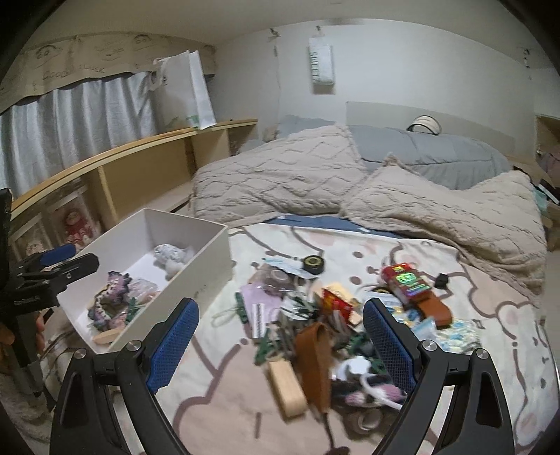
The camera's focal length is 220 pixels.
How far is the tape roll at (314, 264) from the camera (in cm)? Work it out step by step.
Actual span ≈ 4.5 cm
Edges: (302, 265), (324, 265)
Apparent span = 324 - 302 = 22 px
Depth = focal length · actual span / apparent span = 220 · 4.5 / 22 = 45.0 cm
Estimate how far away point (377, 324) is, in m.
0.09
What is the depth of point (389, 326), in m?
0.08
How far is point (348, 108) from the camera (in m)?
1.00
